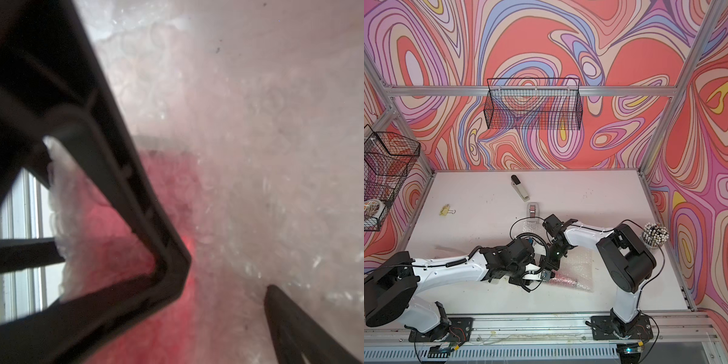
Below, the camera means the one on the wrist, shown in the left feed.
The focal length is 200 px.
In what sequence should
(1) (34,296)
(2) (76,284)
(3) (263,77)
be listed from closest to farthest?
(2) (76,284) < (3) (263,77) < (1) (34,296)

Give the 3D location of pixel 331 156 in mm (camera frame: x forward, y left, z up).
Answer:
(94, -67, 11)

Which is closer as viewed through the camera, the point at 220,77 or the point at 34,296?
the point at 220,77

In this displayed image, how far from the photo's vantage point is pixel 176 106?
0.128 meters

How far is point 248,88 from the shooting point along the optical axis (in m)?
0.111

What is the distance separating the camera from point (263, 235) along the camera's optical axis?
10.4 cm

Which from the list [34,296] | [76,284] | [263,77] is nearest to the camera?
[76,284]

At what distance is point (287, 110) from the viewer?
10.2 centimetres

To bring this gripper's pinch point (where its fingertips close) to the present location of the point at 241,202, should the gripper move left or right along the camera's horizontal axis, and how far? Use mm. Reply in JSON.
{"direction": "right", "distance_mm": 34}

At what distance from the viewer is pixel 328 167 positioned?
94 millimetres

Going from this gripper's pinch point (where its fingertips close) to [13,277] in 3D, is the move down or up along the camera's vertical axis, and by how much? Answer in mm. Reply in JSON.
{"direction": "down", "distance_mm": 34}

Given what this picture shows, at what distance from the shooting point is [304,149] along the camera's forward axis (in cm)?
9.8

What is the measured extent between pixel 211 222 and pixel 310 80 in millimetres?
82

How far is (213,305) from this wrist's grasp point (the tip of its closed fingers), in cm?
2.9

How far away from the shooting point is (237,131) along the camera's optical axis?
11.2 centimetres

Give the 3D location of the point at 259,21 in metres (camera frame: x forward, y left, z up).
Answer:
(0.110, -0.041, 0.080)

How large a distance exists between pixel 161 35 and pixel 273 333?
168 mm

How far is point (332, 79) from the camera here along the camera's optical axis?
0.095m

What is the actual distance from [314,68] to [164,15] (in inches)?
3.88

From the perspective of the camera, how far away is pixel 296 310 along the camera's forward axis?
3.02 inches

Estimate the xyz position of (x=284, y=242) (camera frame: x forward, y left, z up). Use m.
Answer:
(0.100, -0.049, -0.027)

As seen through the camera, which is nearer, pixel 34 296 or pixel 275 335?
pixel 275 335

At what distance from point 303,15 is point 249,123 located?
53mm

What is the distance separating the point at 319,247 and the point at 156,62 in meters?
0.136

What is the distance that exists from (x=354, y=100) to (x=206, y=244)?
94 mm

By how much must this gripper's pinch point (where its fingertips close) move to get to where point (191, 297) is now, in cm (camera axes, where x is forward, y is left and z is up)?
(2.1, -0.7, -1.1)

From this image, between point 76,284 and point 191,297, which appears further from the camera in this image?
point 191,297
